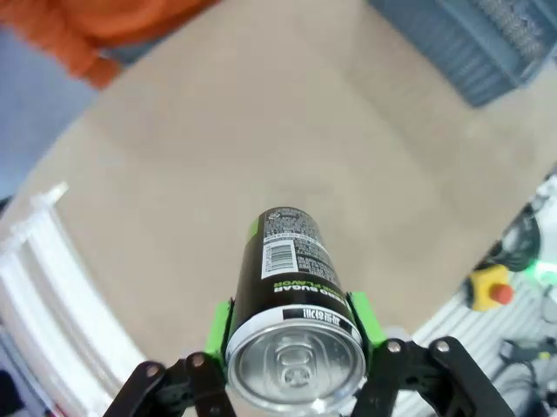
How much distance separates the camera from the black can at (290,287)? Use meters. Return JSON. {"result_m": 0.122}
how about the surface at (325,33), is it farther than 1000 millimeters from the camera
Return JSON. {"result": false}
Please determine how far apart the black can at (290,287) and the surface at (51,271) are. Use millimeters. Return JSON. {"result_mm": 486}
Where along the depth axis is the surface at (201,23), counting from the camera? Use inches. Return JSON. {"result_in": 16.9}
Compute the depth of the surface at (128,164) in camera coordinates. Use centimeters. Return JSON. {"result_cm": 42.3}
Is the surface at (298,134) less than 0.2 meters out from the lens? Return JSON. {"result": false}
